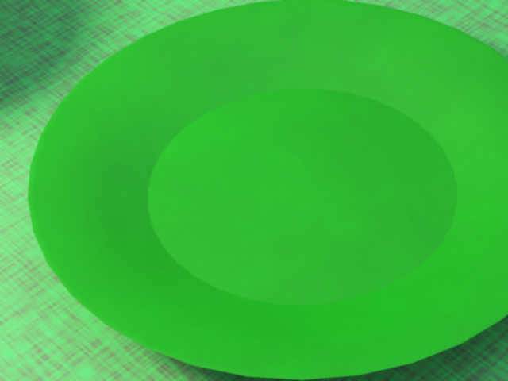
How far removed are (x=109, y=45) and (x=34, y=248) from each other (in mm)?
159

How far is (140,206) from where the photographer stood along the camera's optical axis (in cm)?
63.5

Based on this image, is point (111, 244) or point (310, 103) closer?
point (111, 244)

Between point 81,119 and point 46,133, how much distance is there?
2.2cm

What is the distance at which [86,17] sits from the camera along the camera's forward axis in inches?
29.79

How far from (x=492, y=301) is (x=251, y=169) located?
0.492ft

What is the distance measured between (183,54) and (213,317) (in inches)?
7.18

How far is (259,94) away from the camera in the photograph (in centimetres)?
69.4

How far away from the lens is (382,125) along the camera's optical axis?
67.1 centimetres

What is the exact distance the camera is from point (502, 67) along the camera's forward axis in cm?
67.4

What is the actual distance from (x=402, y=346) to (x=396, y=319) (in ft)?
0.073

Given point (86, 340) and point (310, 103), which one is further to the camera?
point (310, 103)

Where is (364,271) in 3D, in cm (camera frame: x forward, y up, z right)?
(59.9, -3.7, 5.1)

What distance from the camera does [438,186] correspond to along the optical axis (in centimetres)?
63.7

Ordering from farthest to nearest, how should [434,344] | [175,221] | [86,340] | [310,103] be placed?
1. [310,103]
2. [175,221]
3. [86,340]
4. [434,344]

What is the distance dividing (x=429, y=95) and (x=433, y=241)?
101 millimetres

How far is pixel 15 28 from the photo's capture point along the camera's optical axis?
2.469ft

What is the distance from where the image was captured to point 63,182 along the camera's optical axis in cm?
63.1

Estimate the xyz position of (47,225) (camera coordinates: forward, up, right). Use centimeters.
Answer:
(60.6, -1.6, -9.7)

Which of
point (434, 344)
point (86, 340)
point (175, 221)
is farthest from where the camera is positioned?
point (175, 221)

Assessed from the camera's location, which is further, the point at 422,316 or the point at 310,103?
the point at 310,103

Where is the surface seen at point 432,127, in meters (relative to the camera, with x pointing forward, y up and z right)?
(0.667, 0.033, 0.092)

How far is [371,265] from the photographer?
23.69 inches
